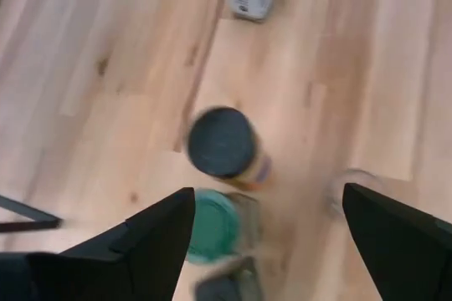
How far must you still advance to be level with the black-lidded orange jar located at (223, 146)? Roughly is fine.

6 centimetres

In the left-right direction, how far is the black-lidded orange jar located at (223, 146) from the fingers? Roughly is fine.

Left: 2 centimetres

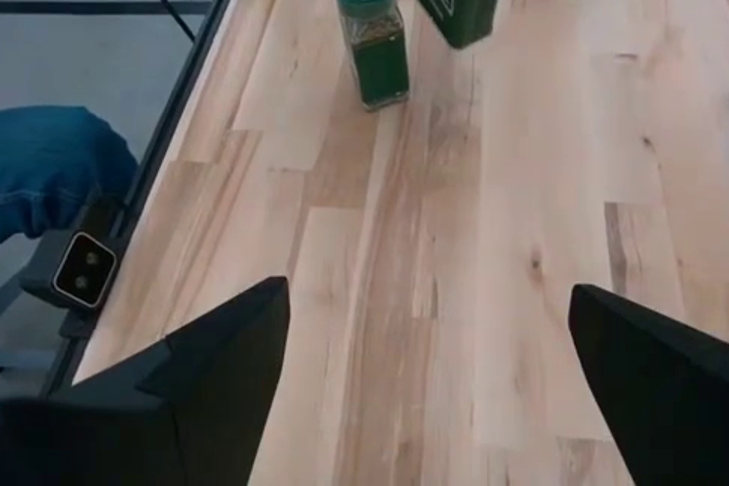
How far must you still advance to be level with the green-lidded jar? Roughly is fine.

29 centimetres

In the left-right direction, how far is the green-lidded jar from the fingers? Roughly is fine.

Left: 2 centimetres

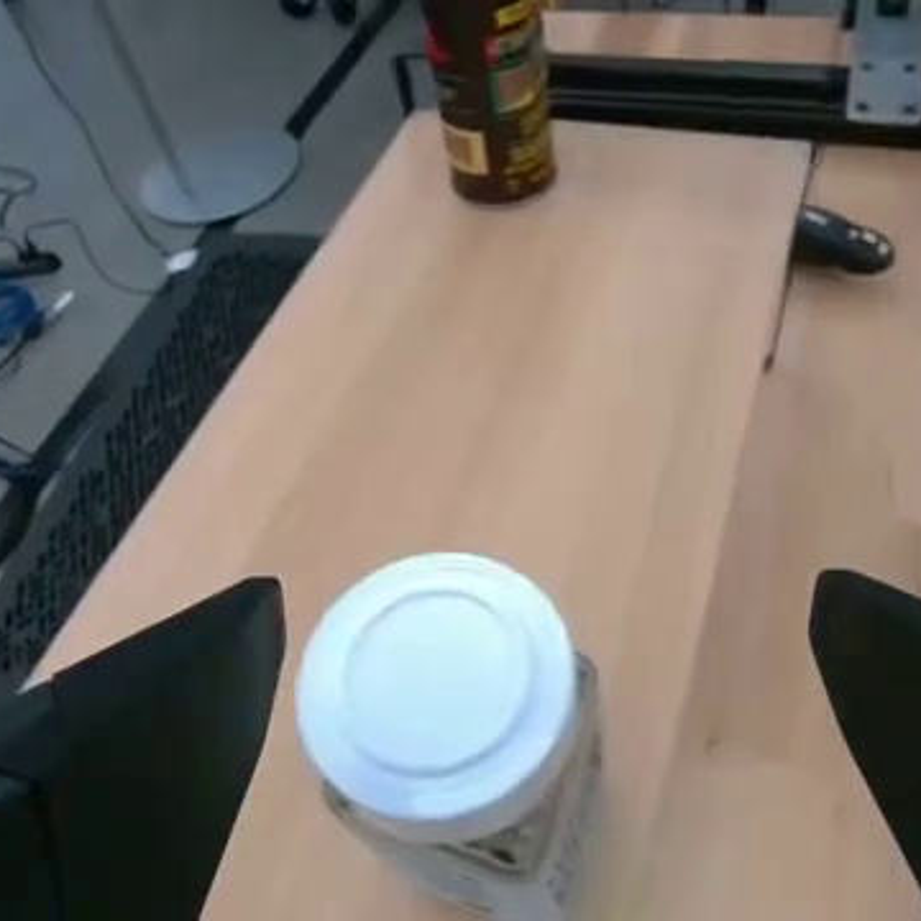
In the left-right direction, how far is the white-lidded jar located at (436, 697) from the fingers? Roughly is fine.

Left: 2 centimetres

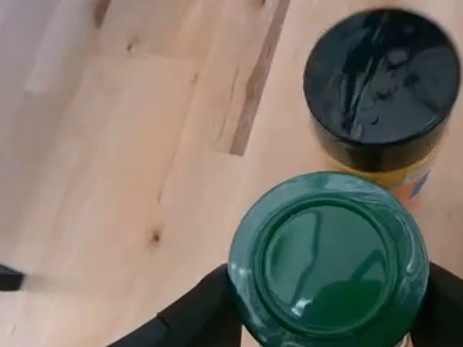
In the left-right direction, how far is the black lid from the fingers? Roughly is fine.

Right: 2 centimetres

